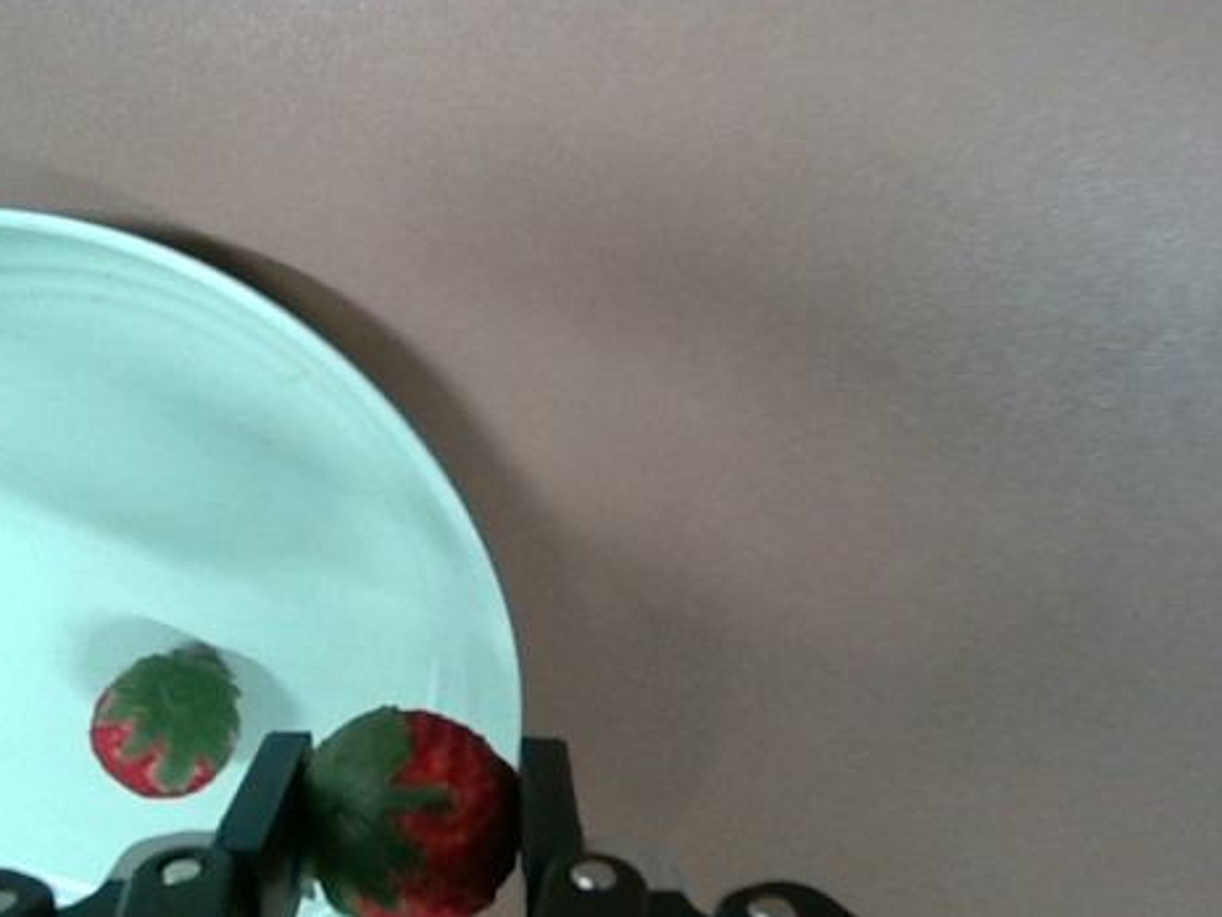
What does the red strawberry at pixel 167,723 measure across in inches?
1.2
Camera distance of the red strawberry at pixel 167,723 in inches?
8.3
